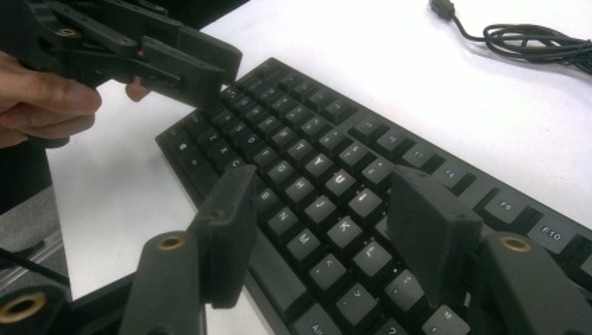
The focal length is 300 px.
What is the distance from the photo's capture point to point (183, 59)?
0.152m

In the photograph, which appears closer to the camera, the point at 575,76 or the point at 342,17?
the point at 575,76

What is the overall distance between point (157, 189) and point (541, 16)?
1.129 feet

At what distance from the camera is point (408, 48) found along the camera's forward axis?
0.883ft

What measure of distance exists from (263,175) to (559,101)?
0.195 metres

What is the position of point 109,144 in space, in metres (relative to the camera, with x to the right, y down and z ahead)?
(-0.180, -0.022, 0.292)

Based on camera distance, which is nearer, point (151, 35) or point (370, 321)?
point (370, 321)

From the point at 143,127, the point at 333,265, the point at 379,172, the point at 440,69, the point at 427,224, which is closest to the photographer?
the point at 427,224

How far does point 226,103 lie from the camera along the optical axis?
0.828 feet

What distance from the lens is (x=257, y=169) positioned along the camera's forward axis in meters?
0.199

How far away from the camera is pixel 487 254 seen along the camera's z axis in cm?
6.4

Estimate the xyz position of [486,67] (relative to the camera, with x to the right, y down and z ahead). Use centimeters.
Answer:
(14.5, -7.6, 22.9)

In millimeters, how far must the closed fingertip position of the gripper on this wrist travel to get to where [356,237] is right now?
49

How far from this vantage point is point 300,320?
13.2 centimetres

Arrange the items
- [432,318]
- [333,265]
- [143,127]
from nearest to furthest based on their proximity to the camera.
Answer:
1. [432,318]
2. [333,265]
3. [143,127]

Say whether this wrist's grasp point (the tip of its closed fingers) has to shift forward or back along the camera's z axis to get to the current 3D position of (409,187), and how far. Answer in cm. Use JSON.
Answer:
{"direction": "back", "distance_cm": 2.7}

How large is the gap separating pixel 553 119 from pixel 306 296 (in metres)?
0.184

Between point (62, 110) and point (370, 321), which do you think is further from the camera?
point (62, 110)

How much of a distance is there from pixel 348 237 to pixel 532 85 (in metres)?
0.174

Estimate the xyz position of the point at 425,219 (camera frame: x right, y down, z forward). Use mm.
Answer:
(33, 14, 78)

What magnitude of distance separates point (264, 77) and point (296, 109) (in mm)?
63

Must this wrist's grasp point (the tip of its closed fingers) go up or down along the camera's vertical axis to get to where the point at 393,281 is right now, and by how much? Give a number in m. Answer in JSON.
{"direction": "down", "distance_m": 0.043}

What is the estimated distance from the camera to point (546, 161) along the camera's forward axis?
0.170 meters

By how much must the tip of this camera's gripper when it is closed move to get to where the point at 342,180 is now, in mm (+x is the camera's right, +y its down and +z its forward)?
(18, 1, 57)

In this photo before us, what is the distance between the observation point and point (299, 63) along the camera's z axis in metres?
0.298

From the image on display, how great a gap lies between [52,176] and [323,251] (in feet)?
0.912

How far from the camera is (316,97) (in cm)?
22.1
